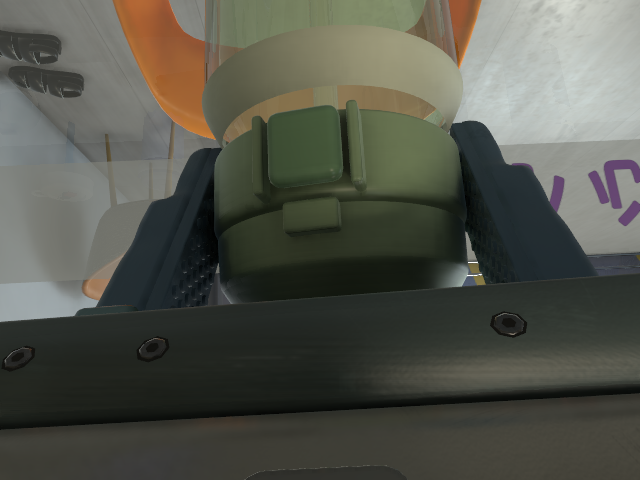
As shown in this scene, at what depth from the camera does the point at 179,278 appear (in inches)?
4.46

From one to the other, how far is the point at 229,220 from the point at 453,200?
54 millimetres

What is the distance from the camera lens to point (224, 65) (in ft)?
0.42

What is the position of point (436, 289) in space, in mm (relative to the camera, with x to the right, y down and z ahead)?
(18, 7, 78)

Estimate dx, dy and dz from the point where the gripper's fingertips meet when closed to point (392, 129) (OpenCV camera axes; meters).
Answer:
(0.011, -0.001, -0.045)

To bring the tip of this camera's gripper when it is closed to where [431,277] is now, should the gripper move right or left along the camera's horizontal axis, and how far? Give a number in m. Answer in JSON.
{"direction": "right", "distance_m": 0.020}

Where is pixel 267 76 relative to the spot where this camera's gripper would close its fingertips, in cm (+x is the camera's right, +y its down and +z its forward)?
(-1.8, -1.5, -3.9)

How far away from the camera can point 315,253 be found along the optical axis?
0.11 m

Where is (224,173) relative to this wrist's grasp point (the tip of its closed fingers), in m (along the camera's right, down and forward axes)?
(-0.029, 0.007, -0.034)

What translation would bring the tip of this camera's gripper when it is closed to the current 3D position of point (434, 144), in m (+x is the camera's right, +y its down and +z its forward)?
(0.022, 0.001, -0.040)

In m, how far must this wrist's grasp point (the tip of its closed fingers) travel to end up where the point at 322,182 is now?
0.06

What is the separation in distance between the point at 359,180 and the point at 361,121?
0.02m

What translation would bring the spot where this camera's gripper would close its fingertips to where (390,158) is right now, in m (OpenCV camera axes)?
(0.010, 0.006, -0.048)

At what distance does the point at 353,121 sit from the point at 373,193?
0.02 meters

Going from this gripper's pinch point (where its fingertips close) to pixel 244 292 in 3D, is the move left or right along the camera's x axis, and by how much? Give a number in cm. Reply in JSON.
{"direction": "left", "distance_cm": 2.3}

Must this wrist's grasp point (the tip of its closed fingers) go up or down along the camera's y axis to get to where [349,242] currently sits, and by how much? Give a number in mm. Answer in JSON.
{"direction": "down", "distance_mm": 25}

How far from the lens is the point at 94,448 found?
0.06 metres

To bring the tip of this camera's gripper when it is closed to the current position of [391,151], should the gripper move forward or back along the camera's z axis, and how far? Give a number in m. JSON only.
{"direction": "back", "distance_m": 0.047}

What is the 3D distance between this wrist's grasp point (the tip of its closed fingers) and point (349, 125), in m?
0.05

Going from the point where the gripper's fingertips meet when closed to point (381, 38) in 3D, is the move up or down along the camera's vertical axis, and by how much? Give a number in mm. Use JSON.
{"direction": "up", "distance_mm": 23}
